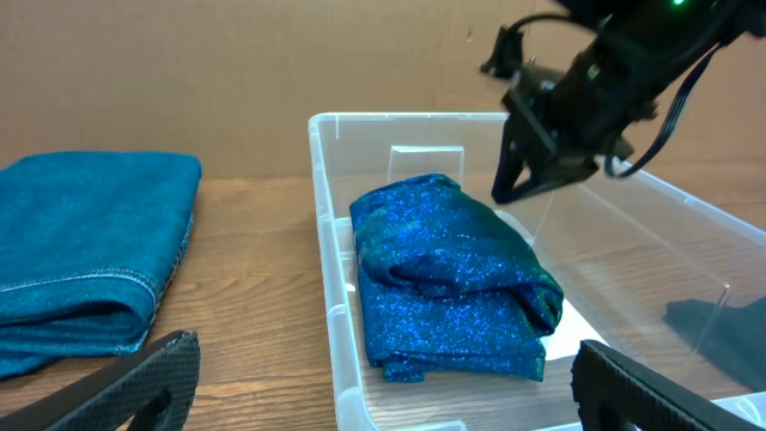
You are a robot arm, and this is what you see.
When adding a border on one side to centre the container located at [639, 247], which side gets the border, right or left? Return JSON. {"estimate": "right"}
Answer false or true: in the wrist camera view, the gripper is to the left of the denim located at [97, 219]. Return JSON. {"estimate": "false"}
